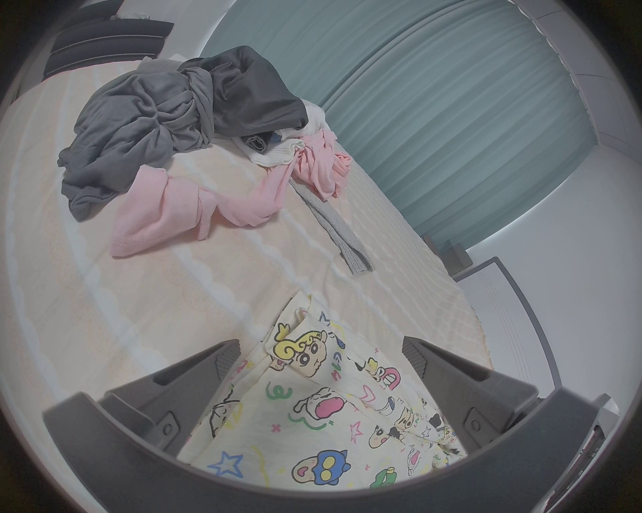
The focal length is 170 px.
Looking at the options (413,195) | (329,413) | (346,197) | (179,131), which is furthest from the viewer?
(413,195)

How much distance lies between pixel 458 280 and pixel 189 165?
1.694m

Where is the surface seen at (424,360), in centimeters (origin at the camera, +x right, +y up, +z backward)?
(4.9, -4.9, -6.6)

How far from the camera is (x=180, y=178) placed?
11.0cm

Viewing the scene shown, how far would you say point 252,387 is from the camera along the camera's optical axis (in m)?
0.111

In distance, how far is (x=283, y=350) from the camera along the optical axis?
115mm

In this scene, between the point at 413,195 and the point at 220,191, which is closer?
the point at 220,191

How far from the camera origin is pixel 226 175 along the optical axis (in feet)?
0.687

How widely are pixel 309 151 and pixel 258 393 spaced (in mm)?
347

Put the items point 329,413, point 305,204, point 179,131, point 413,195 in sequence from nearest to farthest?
1. point 329,413
2. point 179,131
3. point 305,204
4. point 413,195

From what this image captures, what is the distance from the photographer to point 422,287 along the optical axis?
565 mm

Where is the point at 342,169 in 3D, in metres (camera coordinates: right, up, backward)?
(0.051, 0.198, -0.367)

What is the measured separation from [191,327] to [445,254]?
1.817 m

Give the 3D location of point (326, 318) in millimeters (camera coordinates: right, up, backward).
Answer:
(7, -65, -177)

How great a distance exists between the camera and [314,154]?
28.4 cm

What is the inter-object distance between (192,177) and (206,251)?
10.3cm

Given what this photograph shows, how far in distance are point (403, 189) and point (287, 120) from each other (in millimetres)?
1275

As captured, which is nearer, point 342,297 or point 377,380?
point 377,380

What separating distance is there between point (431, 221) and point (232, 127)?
1.602 m

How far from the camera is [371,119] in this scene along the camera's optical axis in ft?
3.364

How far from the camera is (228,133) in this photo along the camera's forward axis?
0.213 m

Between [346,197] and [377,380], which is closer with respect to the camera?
[377,380]

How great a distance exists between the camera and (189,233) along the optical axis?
0.143 m
